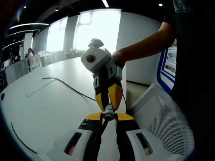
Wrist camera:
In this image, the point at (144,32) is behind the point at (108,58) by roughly one hundred forty-two centimetres.
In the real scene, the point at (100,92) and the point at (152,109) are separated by twenty-three centimetres, point to point.
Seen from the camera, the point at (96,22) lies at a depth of one hundred ninety-six centimetres.
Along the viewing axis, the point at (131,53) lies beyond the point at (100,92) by eight centimetres.
